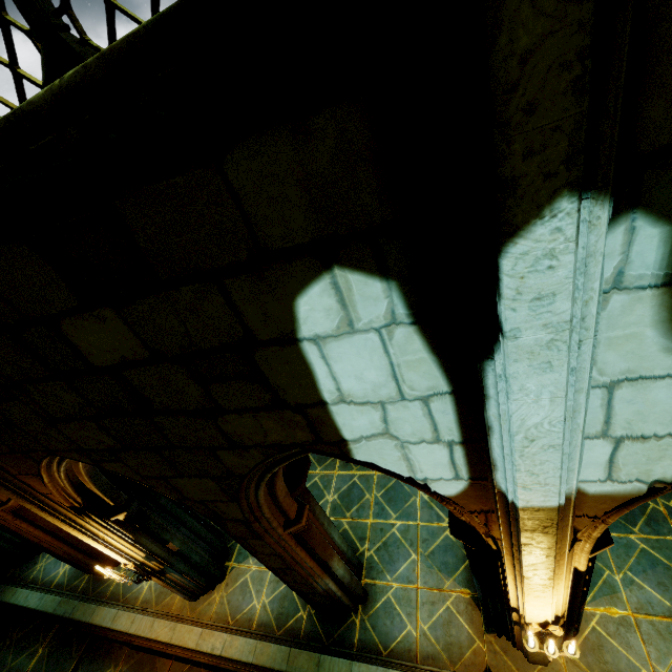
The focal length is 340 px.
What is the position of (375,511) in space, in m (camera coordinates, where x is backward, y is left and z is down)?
(-6.77, -0.79, 3.55)

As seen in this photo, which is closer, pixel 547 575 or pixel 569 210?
pixel 569 210

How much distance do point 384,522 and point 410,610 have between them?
1421 mm

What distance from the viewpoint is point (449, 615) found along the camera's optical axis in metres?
5.16

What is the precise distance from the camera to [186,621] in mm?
6324

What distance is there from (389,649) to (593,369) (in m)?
5.81

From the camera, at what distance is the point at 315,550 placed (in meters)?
4.41

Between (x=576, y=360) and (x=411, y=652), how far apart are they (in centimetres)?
576

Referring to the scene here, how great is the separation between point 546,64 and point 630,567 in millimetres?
6858

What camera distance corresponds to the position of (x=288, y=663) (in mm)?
5258

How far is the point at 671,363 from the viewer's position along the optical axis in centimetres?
146

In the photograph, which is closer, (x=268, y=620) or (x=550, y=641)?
(x=550, y=641)

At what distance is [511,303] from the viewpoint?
1.26 metres

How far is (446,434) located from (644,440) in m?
0.98

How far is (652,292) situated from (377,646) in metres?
6.30

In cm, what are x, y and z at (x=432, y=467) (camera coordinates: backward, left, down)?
(-231, -66, 91)

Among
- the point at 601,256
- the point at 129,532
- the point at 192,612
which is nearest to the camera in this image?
the point at 601,256

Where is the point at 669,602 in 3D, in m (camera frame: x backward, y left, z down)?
(-4.51, -4.48, 3.57)

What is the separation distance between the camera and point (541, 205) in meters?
1.04

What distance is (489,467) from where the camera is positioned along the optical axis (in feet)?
7.12

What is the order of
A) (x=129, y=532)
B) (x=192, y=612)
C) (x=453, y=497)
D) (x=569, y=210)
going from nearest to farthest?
(x=569, y=210) → (x=453, y=497) → (x=129, y=532) → (x=192, y=612)

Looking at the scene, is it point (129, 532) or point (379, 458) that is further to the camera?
point (129, 532)

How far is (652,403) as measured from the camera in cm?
160
